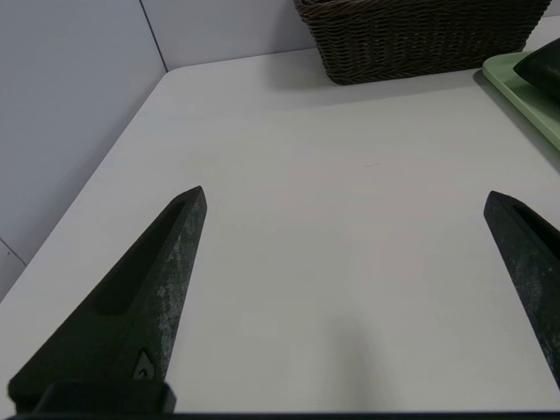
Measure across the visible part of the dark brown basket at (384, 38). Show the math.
True size ~ 24.4 cm
Edges: (316, 42), (524, 42)
Size in pixels = 524 - 316 = 208 px
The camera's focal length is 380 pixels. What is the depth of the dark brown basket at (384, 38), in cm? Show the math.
Distance from the camera = focal length * true size / size in pixels = 380 * 24.4 / 208 = 44.6 cm
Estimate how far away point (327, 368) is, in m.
0.20
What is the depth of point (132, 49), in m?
0.52
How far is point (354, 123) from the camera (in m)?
0.39
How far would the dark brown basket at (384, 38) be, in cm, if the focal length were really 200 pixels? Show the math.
Distance from the camera = focal length * true size / size in pixels = 200 * 24.4 / 208 = 23.5 cm
